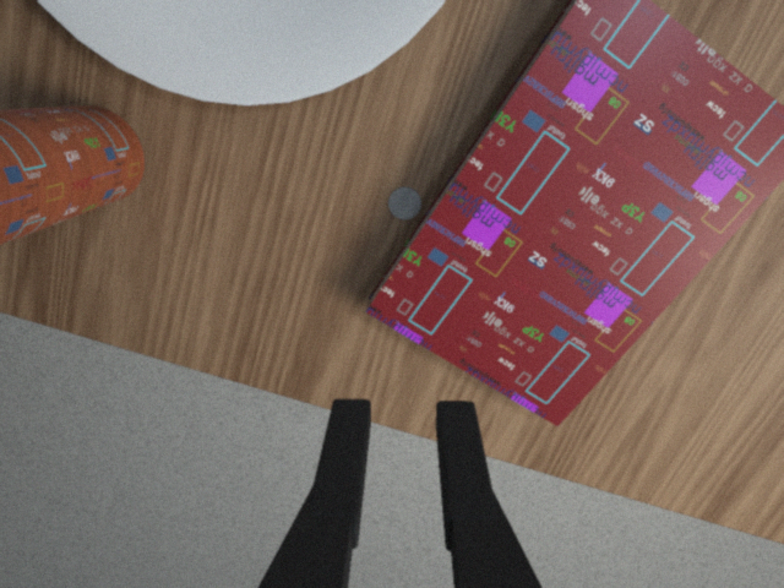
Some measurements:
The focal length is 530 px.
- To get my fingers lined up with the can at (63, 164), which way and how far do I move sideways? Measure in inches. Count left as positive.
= 5.9
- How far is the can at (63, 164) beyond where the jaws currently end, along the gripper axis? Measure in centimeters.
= 11.9
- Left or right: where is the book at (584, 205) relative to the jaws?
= right
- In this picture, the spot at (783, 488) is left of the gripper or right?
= right
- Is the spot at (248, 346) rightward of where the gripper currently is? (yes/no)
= no
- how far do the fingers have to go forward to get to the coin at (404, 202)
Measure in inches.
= 7.6
